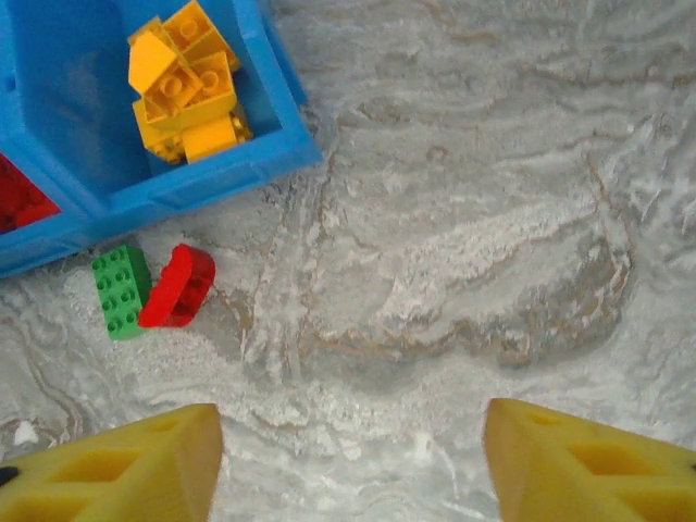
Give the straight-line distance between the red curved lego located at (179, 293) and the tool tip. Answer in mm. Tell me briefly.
222 mm.
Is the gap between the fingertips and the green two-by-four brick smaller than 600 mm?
Yes
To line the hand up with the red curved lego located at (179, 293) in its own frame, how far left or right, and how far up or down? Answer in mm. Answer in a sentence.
You'd move 114 mm left and 68 mm down.
